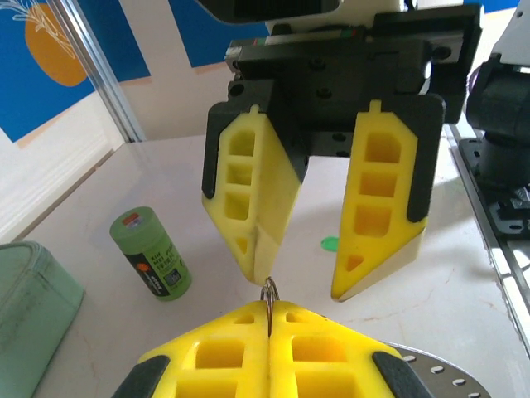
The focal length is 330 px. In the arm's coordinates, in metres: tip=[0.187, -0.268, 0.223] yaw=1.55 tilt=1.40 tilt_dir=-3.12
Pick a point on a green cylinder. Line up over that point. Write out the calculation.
Green cylinder: at (138, 234)
Going straight down, the gripper lands: below the image
Offset right in the image ≈ -0.161 m
Offset up in the image ≈ 0.189 m
Image right, in the arm's axes = (cos(yaw), sin(yaw)) = (cos(1.55), sin(1.55)) = (0.021, 1.000)
Image up, in the arm's axes = (-sin(yaw), cos(yaw)) = (-1.000, 0.021)
Move = offset right × image right + offset up × image up = -0.161 × (0.021, 1.000) + 0.189 × (-1.000, 0.021) = (-0.192, -0.157) m
New position = tip + move = (0.187, -0.268) + (-0.192, -0.157) = (-0.005, -0.425) m
Length of the move = √((-0.192)² + (-0.157)²) = 0.248 m
Lined up before the move (within 0.02 m)? 0.248 ≥ 0.02, so no
